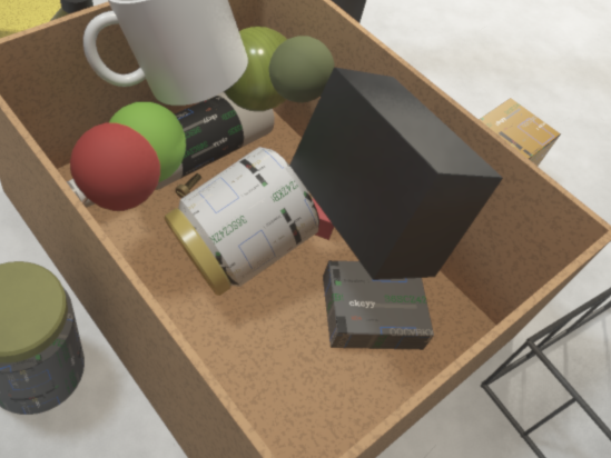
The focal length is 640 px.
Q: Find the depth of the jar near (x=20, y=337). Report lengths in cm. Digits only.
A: 40.9
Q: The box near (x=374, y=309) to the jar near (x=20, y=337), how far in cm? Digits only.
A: 28.9
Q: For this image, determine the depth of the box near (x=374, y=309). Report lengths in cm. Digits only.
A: 56.3
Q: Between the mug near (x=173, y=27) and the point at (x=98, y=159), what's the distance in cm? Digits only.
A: 11.9
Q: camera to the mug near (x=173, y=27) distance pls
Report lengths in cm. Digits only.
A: 48.2
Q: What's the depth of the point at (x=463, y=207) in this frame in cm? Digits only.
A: 43.4
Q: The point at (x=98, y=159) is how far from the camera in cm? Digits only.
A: 45.1
